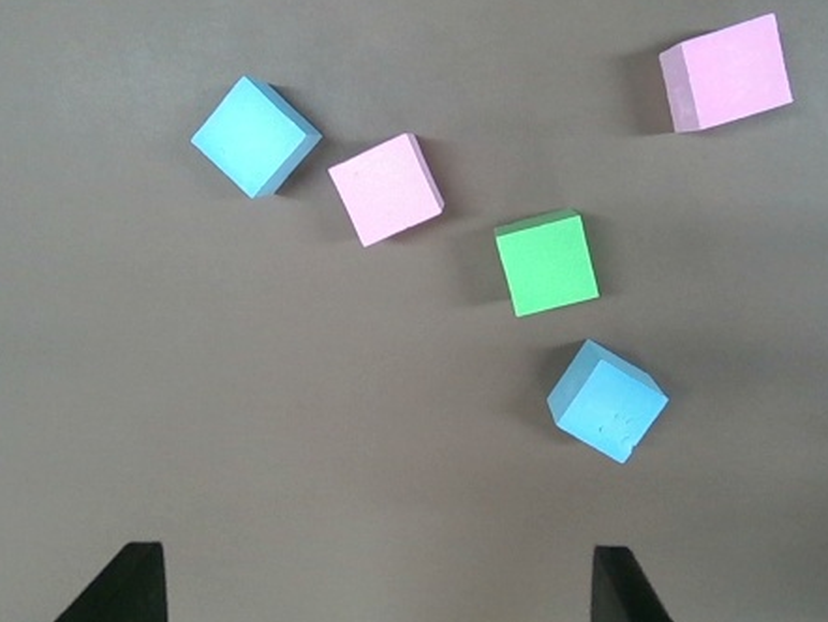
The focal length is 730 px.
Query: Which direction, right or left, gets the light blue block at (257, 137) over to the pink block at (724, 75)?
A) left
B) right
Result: B
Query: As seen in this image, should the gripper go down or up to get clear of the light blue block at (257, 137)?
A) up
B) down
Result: B
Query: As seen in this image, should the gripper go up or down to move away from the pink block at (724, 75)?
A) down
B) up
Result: A
